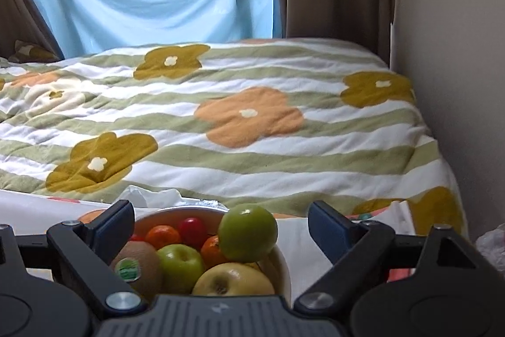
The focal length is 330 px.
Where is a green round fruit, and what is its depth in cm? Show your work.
Pixel: (247, 226)
Edge pixels: (216, 234), (277, 234)
Apparent size = 277 - 216 = 61 px
Real size ≈ 5.4 cm
Depth = focal length · real size / apparent size = 330 · 5.4 / 61 = 29.2 cm
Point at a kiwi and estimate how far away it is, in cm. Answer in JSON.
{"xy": [137, 264], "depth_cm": 24.0}
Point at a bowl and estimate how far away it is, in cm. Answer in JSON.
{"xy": [282, 269], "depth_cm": 27.4}
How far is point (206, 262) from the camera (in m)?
0.296
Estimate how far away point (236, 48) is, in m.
1.202
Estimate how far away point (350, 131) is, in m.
0.756
